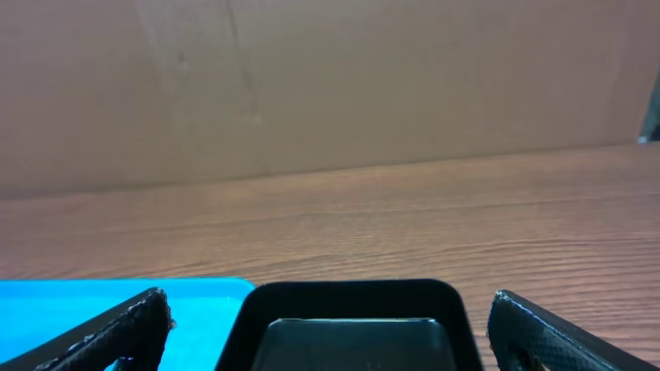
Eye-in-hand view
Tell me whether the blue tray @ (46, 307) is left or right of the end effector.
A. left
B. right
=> A
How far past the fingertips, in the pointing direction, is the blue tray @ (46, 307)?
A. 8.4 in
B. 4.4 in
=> A
